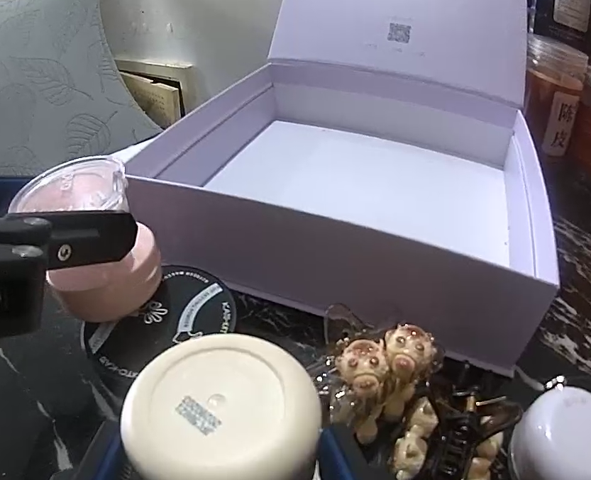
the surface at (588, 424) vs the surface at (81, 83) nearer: The surface at (588, 424).
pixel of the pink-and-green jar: Not in view.
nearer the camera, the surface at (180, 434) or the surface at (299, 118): The surface at (180, 434).
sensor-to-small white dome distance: 0.124 metres.
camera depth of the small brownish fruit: No small brownish fruit in view.
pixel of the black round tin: (155, 322)
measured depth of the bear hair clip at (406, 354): 0.150 metres.
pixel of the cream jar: (218, 435)
